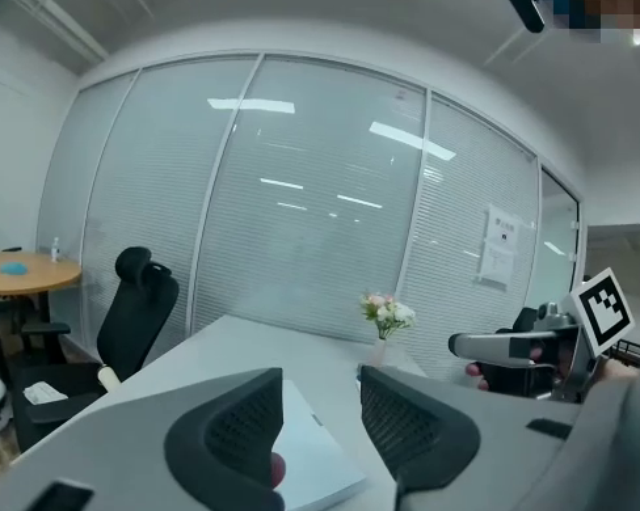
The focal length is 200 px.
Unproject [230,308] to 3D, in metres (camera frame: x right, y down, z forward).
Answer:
(-0.504, 0.291, 1.033)

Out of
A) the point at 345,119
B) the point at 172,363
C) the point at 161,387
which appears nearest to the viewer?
the point at 161,387

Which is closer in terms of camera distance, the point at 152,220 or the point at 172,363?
the point at 172,363

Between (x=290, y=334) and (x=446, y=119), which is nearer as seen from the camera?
(x=290, y=334)

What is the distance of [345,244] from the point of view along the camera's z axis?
3.451ft

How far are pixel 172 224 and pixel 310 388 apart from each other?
1128 mm

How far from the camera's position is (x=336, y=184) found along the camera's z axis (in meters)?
1.048

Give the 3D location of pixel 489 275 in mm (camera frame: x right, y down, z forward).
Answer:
(1149, 117, 1095)

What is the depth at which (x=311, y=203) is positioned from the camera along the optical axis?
104.4 cm

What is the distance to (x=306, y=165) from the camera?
1042 mm

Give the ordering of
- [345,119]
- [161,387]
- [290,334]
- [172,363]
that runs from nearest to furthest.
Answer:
[161,387]
[172,363]
[290,334]
[345,119]

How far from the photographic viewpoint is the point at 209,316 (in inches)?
40.53

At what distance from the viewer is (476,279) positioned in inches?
42.99

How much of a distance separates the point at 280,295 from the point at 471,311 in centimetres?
123.2

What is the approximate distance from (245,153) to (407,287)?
46.66 inches

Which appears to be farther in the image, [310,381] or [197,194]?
[197,194]

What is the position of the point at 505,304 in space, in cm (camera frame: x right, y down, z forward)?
(136.3, 33.5, 110.7)

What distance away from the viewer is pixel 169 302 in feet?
2.091

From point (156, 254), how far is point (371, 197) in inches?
51.10

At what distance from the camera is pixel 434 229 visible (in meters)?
1.075

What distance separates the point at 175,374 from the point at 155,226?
0.953 m

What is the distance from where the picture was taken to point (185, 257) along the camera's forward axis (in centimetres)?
101.7

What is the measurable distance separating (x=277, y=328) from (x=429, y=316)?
90.1 cm
